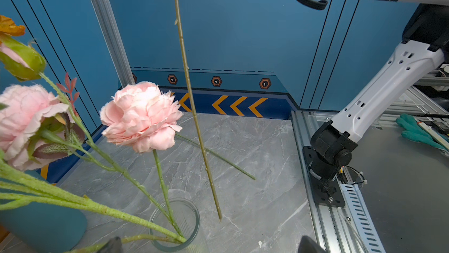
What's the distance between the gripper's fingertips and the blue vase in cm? approximately 41.9cm
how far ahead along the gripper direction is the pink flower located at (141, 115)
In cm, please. approximately 10.3cm
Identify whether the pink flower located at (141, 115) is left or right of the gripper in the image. left
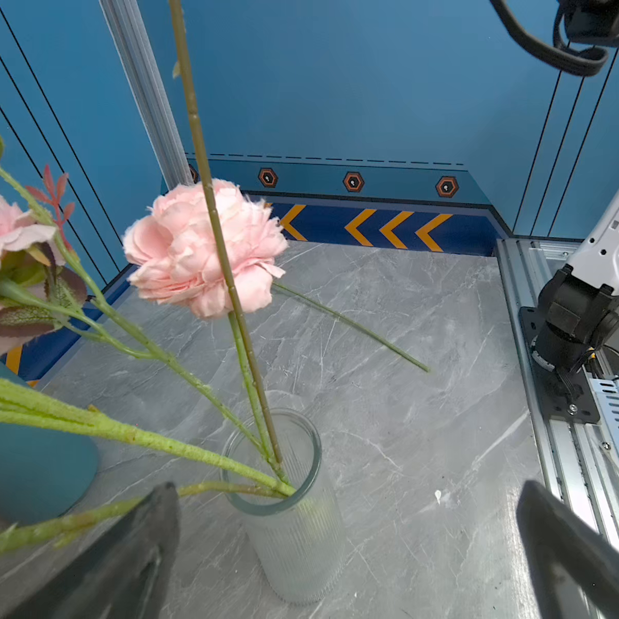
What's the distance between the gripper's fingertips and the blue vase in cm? approximately 42.0cm
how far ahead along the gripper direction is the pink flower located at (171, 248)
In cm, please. approximately 9.6cm
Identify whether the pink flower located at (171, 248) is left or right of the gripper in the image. left
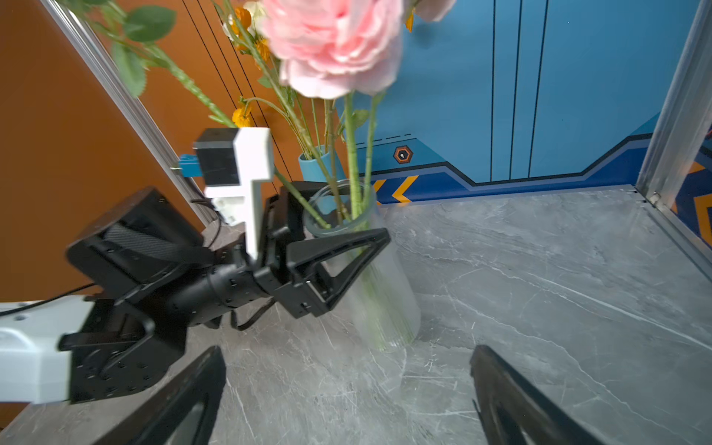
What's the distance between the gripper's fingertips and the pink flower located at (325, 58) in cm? approximately 11.8cm
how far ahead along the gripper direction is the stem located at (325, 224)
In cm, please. approximately 13.4cm
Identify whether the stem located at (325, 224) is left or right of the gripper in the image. left
